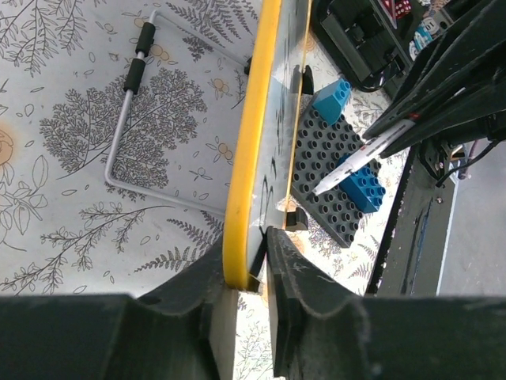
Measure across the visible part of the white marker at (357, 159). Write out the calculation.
True size ≈ 7.4 cm
Edge pixels: (315, 194), (409, 119)
Apparent size = √((409 - 315)² + (194 - 119)²) = 120 px
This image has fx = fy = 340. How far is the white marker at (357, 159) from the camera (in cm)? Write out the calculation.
Distance from the camera = focal length × true size / apparent size = 340 × 7.4 / 120 = 21.0 cm
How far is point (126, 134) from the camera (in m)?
0.249
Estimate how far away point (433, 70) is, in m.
0.189
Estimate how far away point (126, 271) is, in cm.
23.2
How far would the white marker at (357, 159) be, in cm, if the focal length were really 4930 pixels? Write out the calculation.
Distance from the camera = focal length × true size / apparent size = 4930 × 7.4 / 120 = 304.0 cm
